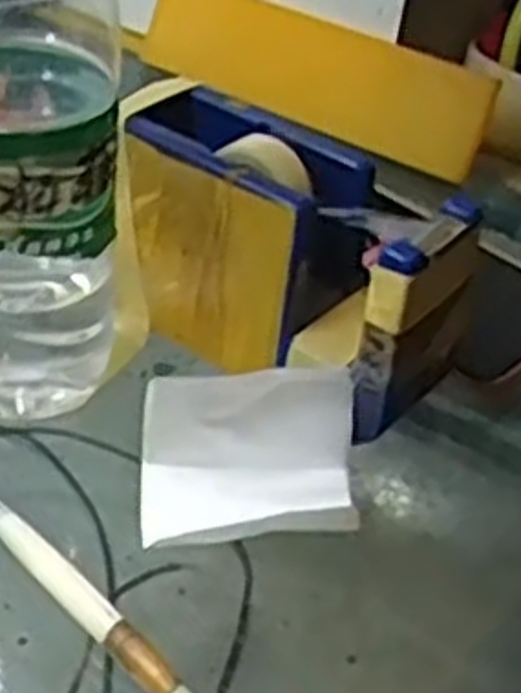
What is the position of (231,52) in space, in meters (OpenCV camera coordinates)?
(-0.016, -0.152, 0.600)

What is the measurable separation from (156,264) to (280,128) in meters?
0.065

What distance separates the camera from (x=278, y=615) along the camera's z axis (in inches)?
22.03

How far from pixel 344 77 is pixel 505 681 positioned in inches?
11.47

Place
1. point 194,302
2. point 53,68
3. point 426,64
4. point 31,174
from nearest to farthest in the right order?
1. point 31,174
2. point 53,68
3. point 194,302
4. point 426,64

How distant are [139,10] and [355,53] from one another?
143 millimetres

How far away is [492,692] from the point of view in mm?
542

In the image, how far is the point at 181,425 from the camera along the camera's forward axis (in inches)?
14.58

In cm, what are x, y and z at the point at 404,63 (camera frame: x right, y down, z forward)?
(6.7, -13.3, 55.2)

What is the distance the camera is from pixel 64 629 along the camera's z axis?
0.534m

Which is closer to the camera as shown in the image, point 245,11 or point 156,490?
point 156,490

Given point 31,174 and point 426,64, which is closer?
point 31,174

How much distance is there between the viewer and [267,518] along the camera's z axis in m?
0.357

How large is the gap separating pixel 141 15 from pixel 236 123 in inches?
9.78

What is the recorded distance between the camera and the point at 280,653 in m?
0.548

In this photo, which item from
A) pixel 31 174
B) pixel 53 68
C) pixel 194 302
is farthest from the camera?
pixel 194 302

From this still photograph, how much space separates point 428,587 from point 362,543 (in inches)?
1.48

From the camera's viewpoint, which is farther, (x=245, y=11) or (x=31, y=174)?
(x=245, y=11)

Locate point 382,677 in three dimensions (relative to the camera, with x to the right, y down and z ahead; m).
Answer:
(0.055, 0.151, 0.543)

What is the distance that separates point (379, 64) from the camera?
21.91 inches

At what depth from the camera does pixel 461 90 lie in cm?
54.0

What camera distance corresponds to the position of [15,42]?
359 millimetres

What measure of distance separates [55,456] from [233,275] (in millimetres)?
252
